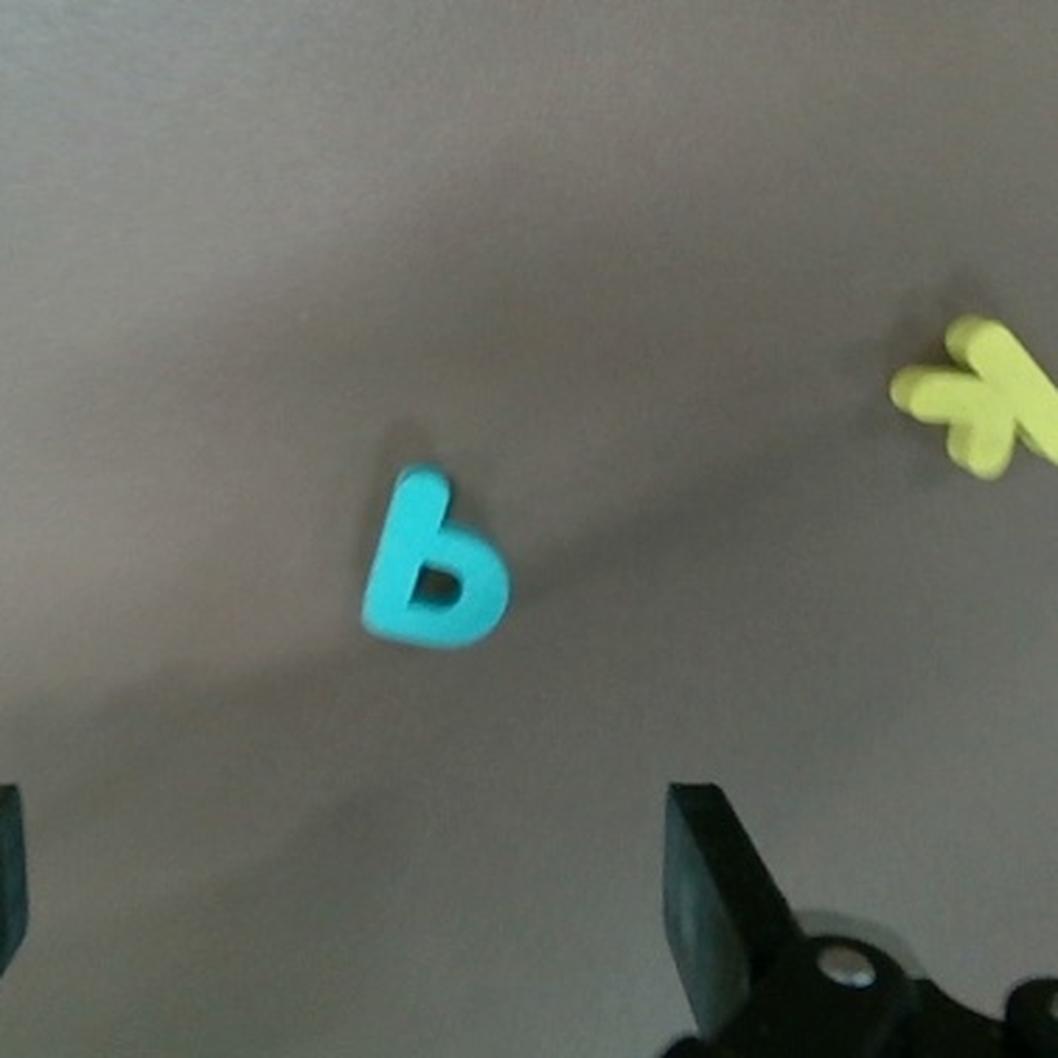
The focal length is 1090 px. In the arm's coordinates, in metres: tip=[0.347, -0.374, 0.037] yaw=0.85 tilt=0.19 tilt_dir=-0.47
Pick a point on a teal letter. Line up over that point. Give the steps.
Teal letter: at (416, 540)
Going straight down, the gripper lands at: (349, 655)
Gap right in the image ≈ 0.014 m
Gap up in the image ≈ 0.025 m
Image right, in the arm's axes = (cos(yaw), sin(yaw)) = (cos(0.85), sin(0.85)) = (0.660, 0.751)
Image up, in the arm's axes = (-sin(yaw), cos(yaw)) = (-0.751, 0.660)
Move = gap right · image right + gap up · image up = 0.014 · (0.660, 0.751) + 0.025 · (-0.751, 0.660) = (-0.010, 0.027) m
Target = tip + move = (0.347, -0.374) + (-0.010, 0.027) = (0.337, -0.347) m
Length of the move = √((-0.010)² + 0.027²) = 0.029 m
Lined up before moving (within 0.02 m)? 0.029 ≥ 0.02, so no
